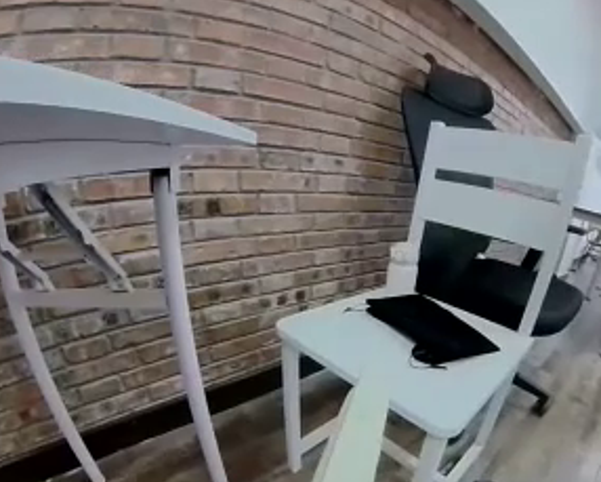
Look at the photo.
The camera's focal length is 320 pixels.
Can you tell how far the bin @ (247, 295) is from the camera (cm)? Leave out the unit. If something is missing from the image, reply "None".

None

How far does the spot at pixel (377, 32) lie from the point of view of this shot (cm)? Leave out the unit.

93.6

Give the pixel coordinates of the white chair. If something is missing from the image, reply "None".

(494, 215)

